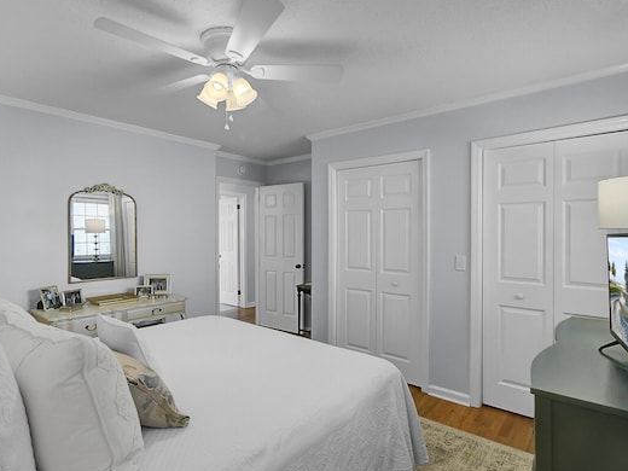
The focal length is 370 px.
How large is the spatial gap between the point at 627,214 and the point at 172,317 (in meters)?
3.67

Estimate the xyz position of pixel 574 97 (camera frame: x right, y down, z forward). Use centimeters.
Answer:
(176, -94, 261)

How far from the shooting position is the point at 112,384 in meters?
0.99

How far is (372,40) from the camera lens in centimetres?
203

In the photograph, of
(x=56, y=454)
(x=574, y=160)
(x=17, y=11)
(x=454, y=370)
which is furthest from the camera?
(x=454, y=370)

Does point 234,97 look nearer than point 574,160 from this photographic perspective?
Yes

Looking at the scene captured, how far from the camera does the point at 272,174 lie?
5.48 m

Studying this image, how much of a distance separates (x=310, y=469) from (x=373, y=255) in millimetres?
2433

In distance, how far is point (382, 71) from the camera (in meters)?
2.43

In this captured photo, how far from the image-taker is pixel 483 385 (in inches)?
119

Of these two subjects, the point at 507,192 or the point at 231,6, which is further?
the point at 507,192

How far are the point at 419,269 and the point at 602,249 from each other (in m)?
1.25

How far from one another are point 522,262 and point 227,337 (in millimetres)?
2207

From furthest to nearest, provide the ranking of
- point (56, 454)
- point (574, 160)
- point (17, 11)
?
point (574, 160)
point (17, 11)
point (56, 454)

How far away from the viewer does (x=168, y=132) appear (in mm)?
3745

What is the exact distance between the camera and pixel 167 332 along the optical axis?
242 centimetres

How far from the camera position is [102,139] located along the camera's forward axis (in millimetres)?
3303

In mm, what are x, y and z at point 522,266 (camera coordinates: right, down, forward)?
(1540, 230, 2836)

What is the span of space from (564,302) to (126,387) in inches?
111

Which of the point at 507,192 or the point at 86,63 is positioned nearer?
the point at 86,63

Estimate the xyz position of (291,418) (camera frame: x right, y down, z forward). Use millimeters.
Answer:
(-86, 685, 1370)

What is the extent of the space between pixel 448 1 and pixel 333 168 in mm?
2147

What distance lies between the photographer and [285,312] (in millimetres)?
5105
